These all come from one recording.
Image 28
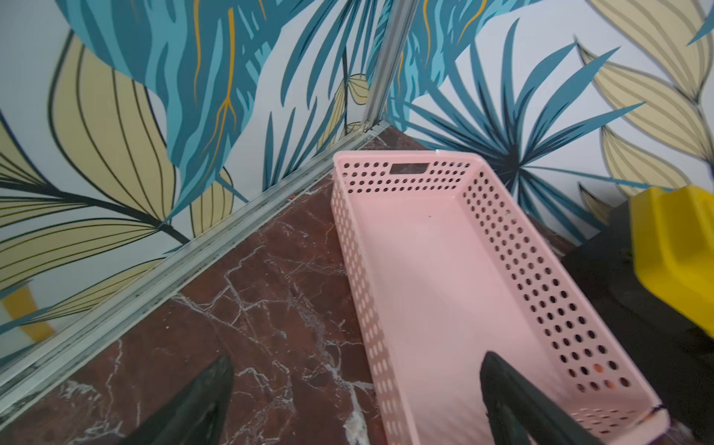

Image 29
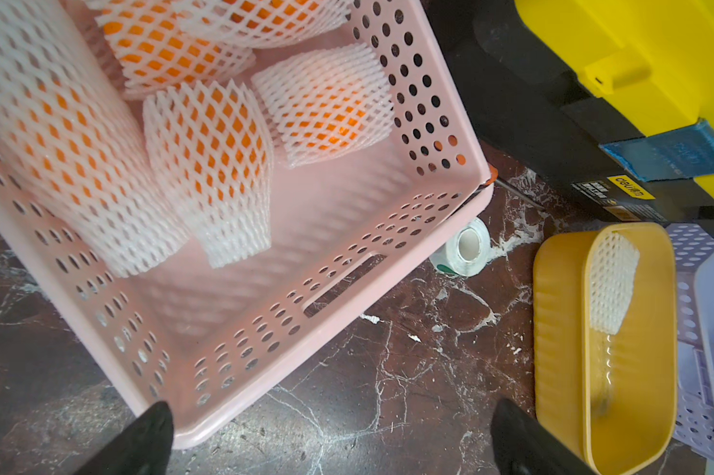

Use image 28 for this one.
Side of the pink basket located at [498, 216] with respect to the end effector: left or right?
Should be right.
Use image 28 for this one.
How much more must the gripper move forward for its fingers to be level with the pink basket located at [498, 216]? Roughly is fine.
About 28 cm, forward only.
